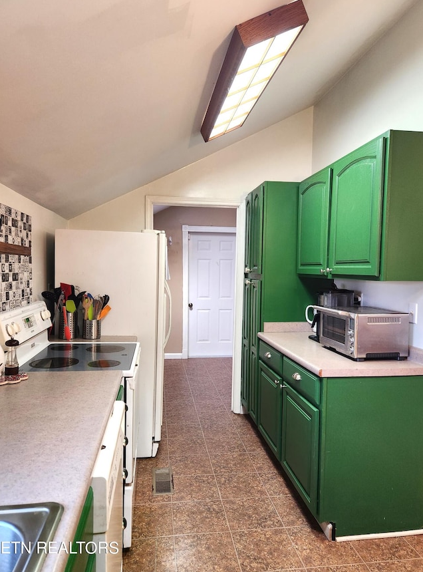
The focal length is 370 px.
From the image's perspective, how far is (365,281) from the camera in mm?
2555

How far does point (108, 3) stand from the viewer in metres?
0.92

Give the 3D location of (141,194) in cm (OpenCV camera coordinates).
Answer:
(-62, -81, 326)

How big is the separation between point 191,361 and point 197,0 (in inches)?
186

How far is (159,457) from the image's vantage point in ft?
8.83

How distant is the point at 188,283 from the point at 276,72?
3.72 meters

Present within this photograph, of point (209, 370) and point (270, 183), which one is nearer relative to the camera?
point (270, 183)

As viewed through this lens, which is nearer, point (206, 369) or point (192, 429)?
point (192, 429)

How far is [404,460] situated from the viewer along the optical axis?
6.26 feet

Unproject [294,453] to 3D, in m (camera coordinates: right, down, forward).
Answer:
(0.49, 1.00, 2.19)

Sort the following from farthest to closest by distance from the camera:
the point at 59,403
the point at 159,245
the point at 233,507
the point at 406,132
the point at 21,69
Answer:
the point at 159,245
the point at 233,507
the point at 406,132
the point at 59,403
the point at 21,69

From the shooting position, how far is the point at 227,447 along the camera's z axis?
112 inches

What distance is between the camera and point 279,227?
2911 millimetres

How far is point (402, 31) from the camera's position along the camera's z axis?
7.06 ft

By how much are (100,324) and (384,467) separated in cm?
193

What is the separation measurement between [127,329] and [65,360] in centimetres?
74

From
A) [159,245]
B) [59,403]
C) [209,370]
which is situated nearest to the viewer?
[59,403]

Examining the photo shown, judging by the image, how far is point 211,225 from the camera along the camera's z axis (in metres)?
5.42

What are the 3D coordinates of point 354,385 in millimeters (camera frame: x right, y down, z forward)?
(725, 506, 1866)

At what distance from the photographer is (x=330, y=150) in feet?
9.87

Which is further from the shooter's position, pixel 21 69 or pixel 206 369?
pixel 206 369

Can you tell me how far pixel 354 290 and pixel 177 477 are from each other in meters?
1.79

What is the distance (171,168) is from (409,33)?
71.2 inches
